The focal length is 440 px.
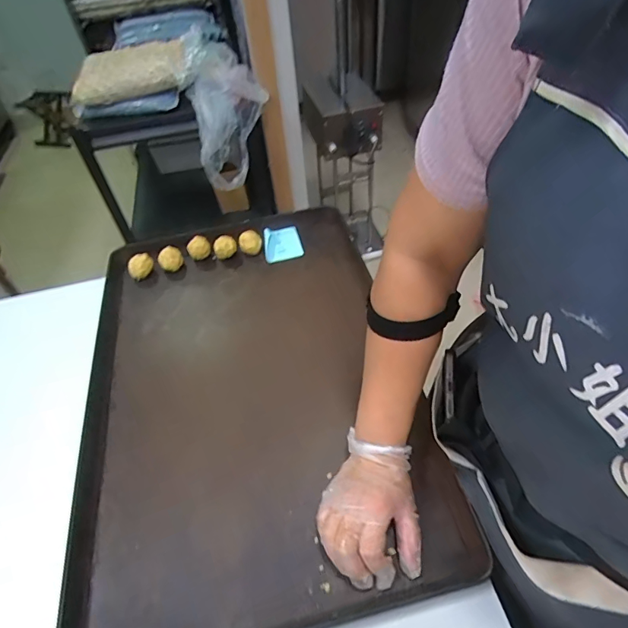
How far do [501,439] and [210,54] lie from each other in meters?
1.288

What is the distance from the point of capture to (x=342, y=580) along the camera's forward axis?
0.421 meters

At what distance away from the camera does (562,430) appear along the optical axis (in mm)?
250

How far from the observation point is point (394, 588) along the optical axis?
412 mm

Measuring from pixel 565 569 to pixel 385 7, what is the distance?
2.796 m

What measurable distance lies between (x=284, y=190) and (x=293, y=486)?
1275mm

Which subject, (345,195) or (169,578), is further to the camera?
(345,195)

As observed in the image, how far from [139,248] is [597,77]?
0.732 meters

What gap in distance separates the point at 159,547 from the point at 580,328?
17.58 inches

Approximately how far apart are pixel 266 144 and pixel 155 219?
54.0 cm

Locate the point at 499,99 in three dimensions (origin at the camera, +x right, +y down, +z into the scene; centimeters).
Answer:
(10.6, -12.3, 24.9)

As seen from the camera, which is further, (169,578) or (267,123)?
(267,123)

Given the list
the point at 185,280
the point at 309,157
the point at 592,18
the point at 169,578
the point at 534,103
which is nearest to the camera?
the point at 592,18

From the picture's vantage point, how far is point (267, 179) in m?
1.489

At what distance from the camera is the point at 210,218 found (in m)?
1.789

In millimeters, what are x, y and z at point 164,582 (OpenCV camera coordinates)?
(-148, 266, 433)

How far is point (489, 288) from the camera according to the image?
28.5cm

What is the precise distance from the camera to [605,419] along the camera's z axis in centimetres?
22.2

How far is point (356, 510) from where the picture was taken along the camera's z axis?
1.364 feet

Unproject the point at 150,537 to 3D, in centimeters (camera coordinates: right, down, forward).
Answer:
(-17.4, 23.7, 46.5)

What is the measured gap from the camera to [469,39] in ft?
0.813

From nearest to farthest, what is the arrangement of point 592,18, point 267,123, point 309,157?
1. point 592,18
2. point 267,123
3. point 309,157

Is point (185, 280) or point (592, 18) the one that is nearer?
point (592, 18)
